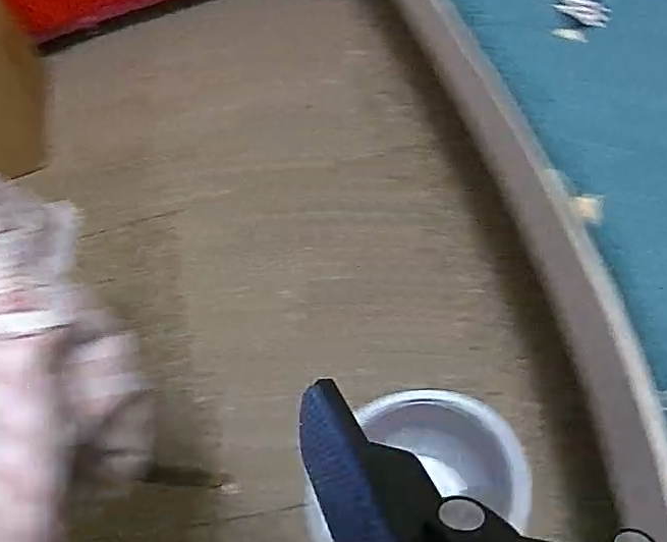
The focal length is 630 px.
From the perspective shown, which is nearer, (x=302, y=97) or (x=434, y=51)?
(x=434, y=51)

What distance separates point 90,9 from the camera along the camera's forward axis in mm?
1325

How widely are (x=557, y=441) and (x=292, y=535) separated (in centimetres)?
43.5

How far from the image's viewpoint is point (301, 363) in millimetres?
1028

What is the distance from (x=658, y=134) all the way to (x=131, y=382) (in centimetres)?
64.2

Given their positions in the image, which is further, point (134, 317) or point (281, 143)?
point (281, 143)

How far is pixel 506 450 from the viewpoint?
27.32 inches

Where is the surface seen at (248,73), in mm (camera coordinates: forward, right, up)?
(1343, -176, 436)

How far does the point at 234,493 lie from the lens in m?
0.93

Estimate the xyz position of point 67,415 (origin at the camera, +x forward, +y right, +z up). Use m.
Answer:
(0.307, -0.137, -0.079)

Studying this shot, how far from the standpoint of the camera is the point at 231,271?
1116 mm

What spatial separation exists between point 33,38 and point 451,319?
115.7 centimetres

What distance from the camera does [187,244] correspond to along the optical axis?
115.1 cm

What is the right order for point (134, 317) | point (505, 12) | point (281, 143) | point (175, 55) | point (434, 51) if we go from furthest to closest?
1. point (175, 55)
2. point (281, 143)
3. point (134, 317)
4. point (434, 51)
5. point (505, 12)

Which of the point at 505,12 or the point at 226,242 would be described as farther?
the point at 226,242

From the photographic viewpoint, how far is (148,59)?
1394 millimetres

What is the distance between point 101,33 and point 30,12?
8.67 inches

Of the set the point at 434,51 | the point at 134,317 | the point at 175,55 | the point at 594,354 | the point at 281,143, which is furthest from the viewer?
the point at 175,55

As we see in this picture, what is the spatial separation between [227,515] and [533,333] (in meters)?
0.57

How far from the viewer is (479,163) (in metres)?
1.18

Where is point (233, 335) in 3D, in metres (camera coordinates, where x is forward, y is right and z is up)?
(1.059, -0.168, -0.110)

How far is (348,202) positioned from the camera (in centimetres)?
117.0

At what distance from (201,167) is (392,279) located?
0.45 m
